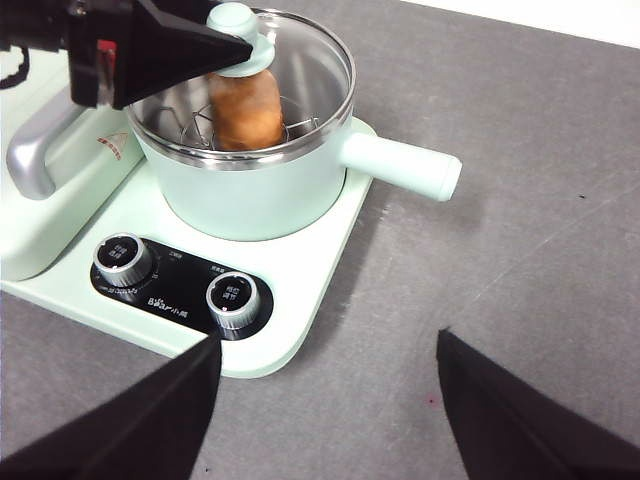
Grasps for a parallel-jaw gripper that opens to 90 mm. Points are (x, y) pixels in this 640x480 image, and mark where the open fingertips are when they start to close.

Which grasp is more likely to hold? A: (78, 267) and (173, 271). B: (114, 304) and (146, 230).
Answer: A

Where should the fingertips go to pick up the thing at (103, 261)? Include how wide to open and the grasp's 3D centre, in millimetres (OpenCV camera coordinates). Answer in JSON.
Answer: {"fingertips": [[82, 259], [171, 270]], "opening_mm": 64, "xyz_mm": [-142, 19, 320]}

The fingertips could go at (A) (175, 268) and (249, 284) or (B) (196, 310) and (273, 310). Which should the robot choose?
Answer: B

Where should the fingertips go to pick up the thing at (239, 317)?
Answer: [[195, 317], [273, 293]]

